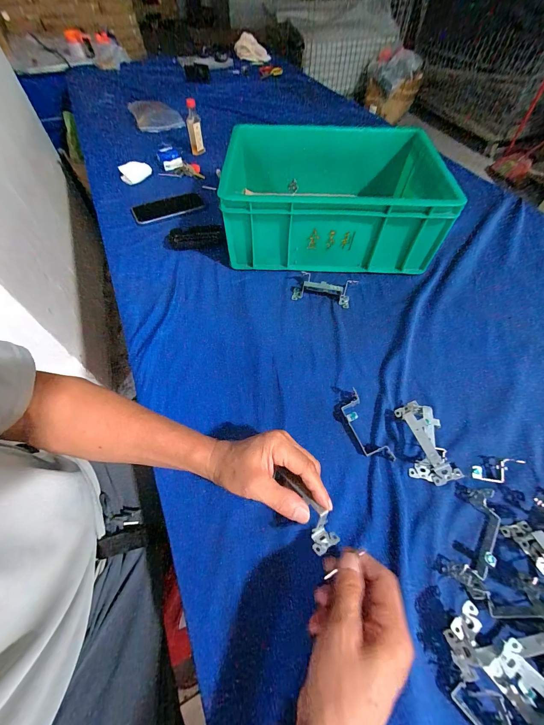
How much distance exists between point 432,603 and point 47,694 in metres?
0.361

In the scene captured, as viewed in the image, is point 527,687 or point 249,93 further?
point 249,93

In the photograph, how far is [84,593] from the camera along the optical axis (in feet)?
1.012

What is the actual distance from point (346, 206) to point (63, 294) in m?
1.020

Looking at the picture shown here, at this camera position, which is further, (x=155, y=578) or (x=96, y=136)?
(x=96, y=136)

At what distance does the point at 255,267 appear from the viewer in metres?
0.570

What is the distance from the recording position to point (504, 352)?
46.4 centimetres

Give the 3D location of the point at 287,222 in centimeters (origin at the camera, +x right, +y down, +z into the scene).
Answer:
(2.7, -24.0, 48.8)

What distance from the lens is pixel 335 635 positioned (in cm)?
22.0

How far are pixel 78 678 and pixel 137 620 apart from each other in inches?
2.56

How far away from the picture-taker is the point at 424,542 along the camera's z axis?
31.9 cm

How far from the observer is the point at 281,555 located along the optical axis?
1.062 feet

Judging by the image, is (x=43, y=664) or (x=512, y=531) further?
(x=512, y=531)

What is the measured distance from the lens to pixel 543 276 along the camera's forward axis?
1.823 ft

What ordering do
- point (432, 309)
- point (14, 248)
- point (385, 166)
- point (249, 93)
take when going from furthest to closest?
point (249, 93), point (14, 248), point (385, 166), point (432, 309)

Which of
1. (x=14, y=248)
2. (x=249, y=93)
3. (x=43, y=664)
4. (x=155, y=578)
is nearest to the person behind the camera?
(x=43, y=664)

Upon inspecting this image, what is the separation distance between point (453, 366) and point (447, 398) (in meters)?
0.062

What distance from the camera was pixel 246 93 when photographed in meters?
1.326

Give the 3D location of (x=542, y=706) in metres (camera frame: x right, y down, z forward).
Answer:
(0.232, 0.295, 0.244)

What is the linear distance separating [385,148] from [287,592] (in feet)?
2.669

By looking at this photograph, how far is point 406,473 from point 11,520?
408 mm

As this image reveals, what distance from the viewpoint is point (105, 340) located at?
1.277 meters

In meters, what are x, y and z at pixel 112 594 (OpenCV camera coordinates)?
(-0.197, 0.286, 0.350)
